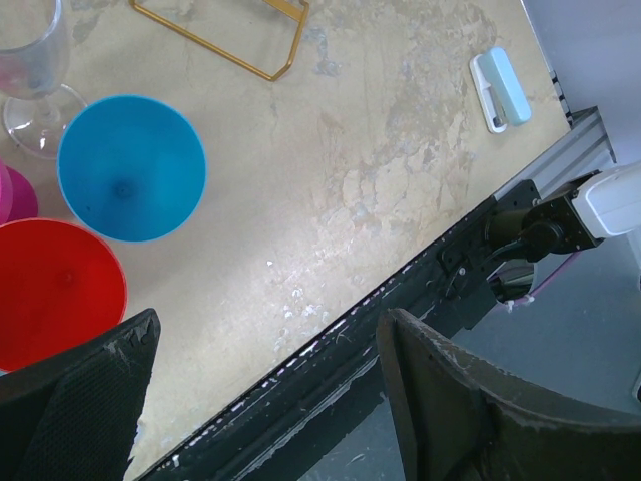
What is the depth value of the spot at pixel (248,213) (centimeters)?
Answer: Approx. 44.3 cm
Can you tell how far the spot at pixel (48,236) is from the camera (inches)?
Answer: Approx. 9.6 in
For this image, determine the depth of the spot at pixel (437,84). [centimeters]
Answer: Approx. 56.0 cm
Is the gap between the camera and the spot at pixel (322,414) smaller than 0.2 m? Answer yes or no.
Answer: No
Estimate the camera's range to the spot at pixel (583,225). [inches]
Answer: Approx. 17.4 in
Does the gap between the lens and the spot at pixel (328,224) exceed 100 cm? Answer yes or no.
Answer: No
